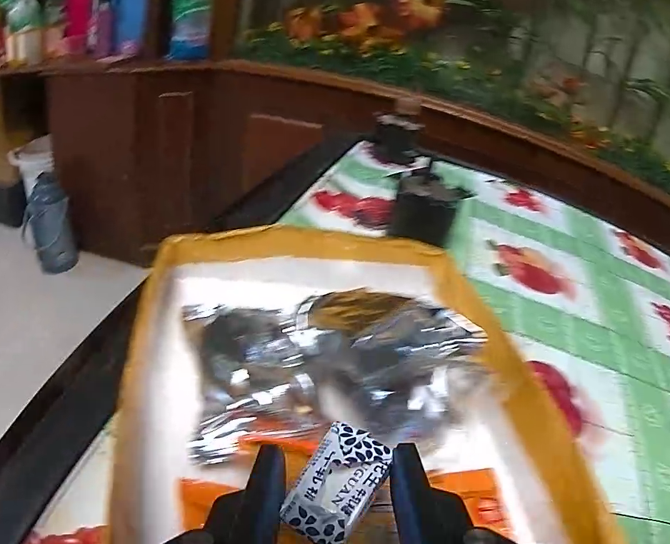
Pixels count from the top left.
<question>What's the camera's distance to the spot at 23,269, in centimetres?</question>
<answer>About 140.0 centimeters</answer>
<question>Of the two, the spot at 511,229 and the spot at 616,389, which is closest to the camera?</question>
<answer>The spot at 616,389</answer>
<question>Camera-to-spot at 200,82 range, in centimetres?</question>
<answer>About 124.0 centimeters</answer>
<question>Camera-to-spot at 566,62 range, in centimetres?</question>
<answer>About 107.4 centimeters</answer>
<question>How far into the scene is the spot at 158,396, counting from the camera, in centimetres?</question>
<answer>About 18.3 centimeters</answer>
